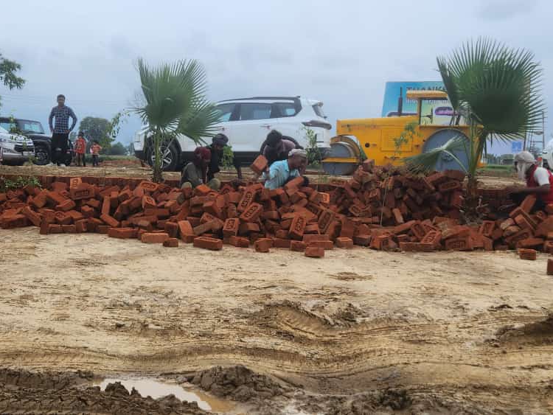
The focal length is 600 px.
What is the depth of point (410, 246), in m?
7.047
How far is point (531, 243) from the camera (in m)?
7.078
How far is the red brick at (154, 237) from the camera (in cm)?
696.9
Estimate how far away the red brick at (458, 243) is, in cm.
711.3
